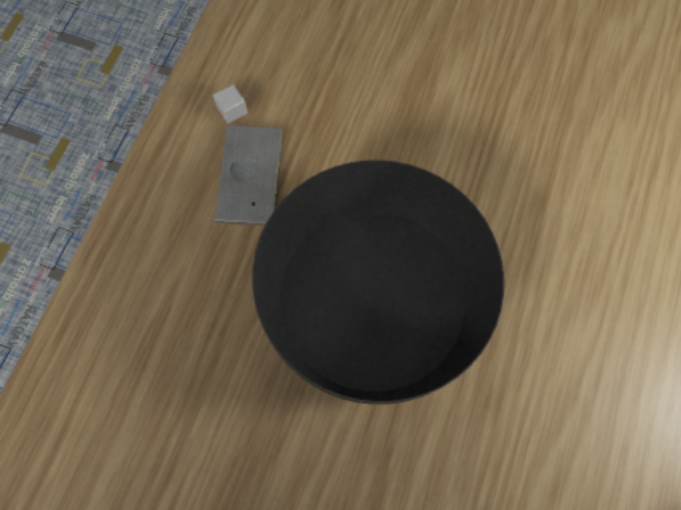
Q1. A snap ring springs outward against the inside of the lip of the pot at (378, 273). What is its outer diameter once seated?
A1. 7.5 inches

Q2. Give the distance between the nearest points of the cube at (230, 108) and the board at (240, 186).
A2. 0.2 inches

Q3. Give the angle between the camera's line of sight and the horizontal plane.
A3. 72 deg

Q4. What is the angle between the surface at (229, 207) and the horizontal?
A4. 0 deg

